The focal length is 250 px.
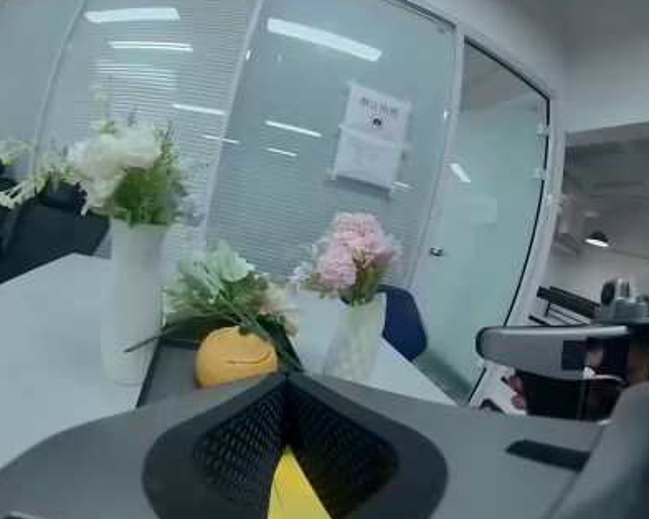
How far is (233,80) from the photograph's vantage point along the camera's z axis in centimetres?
93.2

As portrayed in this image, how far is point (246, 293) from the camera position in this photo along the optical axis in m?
0.41

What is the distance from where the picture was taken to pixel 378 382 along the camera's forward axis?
0.47 meters

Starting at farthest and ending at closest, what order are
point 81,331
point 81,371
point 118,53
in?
point 118,53
point 81,331
point 81,371

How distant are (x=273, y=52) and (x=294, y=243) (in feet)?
3.07

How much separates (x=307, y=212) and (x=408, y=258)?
0.59 m

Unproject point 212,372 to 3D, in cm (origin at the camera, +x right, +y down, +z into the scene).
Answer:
(-11.4, 12.1, 23.2)

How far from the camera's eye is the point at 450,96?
46.70 inches

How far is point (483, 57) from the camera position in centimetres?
126.0

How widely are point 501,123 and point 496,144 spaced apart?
166mm

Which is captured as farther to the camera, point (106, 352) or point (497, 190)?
point (497, 190)

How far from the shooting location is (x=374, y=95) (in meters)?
1.09

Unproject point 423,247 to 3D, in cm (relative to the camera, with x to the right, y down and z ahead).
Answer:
(52.5, -6.3, 130.2)

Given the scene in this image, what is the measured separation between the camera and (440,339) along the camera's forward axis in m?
1.92

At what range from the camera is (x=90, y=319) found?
0.35 m

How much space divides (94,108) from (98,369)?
131.4 cm

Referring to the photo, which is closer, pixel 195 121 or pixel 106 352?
pixel 106 352

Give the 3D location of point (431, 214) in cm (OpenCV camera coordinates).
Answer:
(56.7, -23.3, 127.5)

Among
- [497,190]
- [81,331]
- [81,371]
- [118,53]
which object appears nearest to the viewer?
[81,371]

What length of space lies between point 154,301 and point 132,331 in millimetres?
49

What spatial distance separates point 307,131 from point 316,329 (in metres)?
0.88

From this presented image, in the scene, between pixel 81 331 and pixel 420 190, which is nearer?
pixel 81 331

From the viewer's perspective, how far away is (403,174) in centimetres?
120.8
